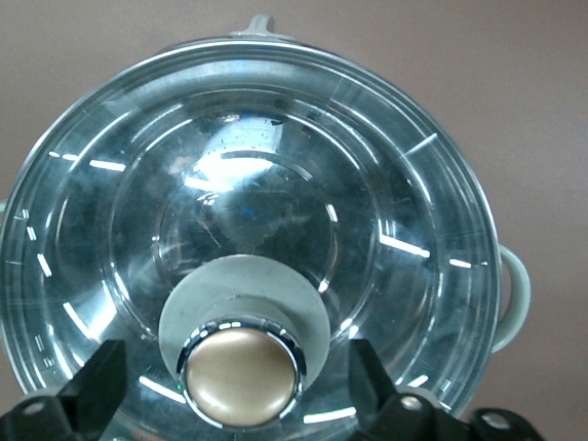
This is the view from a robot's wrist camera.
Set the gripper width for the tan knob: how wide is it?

3.8 cm

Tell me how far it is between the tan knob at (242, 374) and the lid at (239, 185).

9.5 cm

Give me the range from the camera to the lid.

20.3 cm

